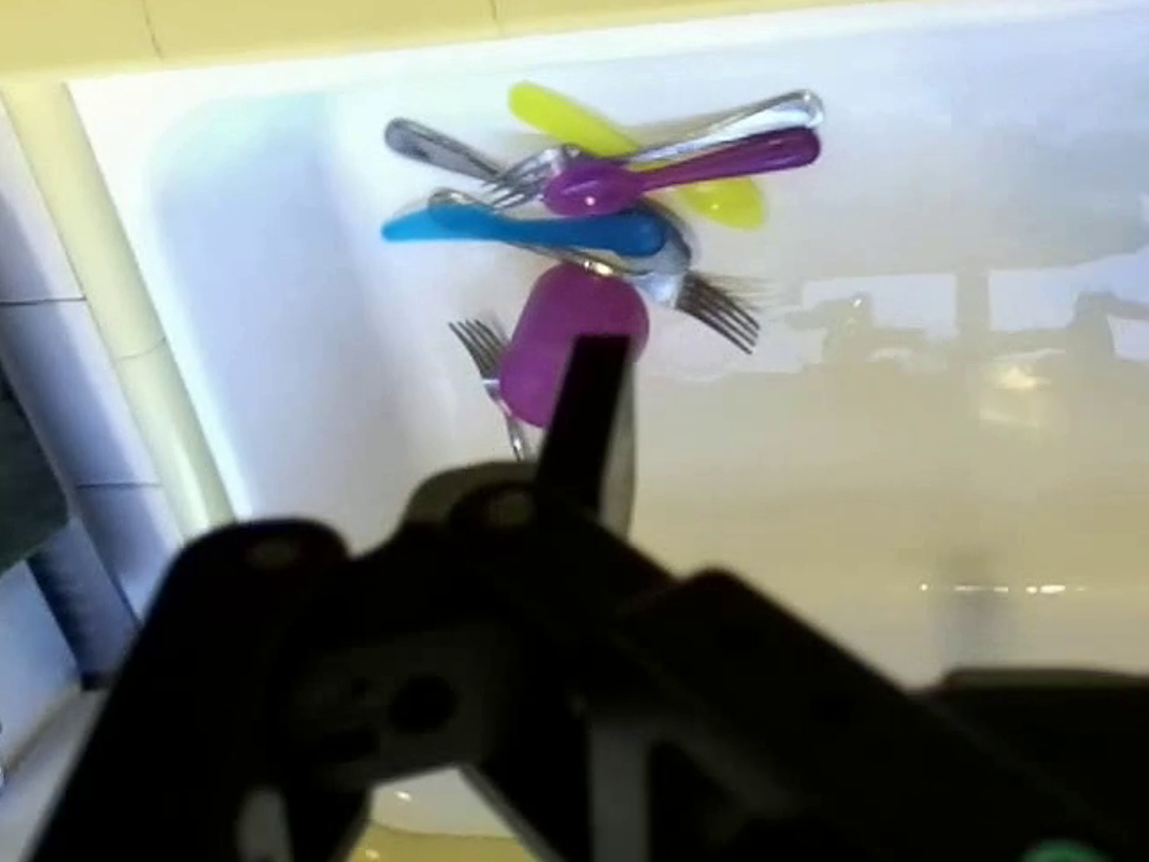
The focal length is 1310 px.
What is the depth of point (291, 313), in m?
0.727
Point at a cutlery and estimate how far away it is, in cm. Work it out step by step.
Location: (591, 191)
Edge pixels: (539, 193), (820, 154)
Apparent span = √((820 − 539)² + (193 − 154)²) = 284 px
Actual span ≈ 15.9 cm
Depth = focal length × actual span / apparent span = 1310 × 15.9 / 284 = 73.3 cm
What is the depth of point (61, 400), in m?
0.651
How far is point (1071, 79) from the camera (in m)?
0.663
